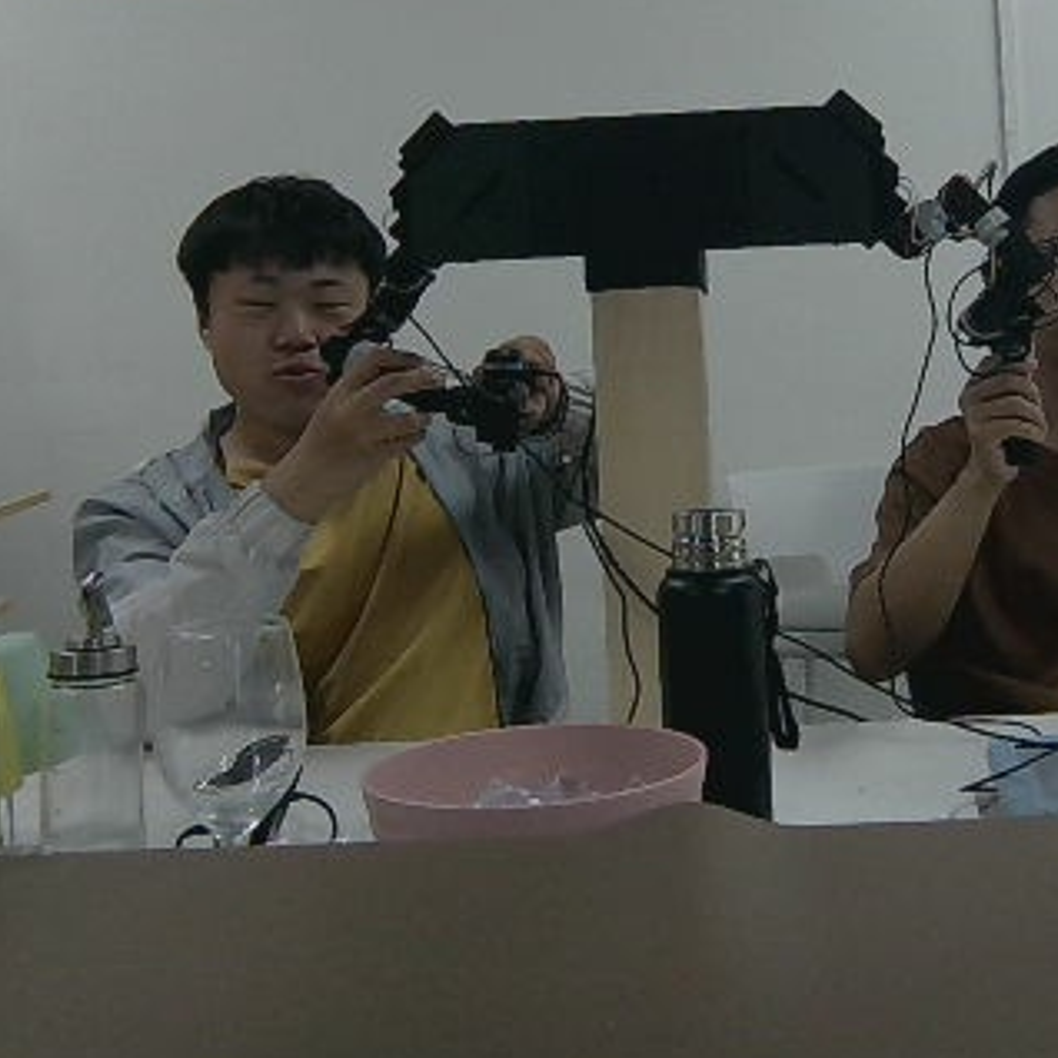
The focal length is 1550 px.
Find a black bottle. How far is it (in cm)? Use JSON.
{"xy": [713, 593], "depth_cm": 99.4}
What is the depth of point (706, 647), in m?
0.993
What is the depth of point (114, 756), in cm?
95.0
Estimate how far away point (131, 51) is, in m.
2.692
